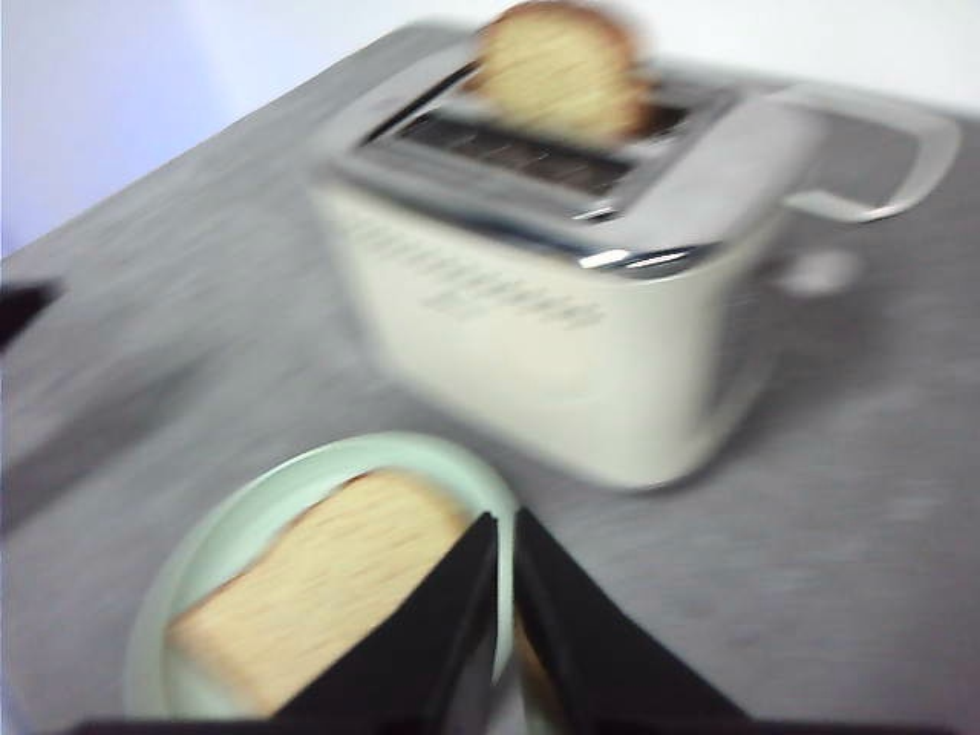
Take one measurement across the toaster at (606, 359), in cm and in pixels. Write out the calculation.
Real size: about 19.1 cm
Edge pixels: (590, 480), (636, 140)
Size in pixels = sqrt((636 - 590)^2 + (480 - 140)^2) = 343 px
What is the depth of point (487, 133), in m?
0.355
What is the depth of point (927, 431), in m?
0.409
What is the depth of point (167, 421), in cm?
51.3
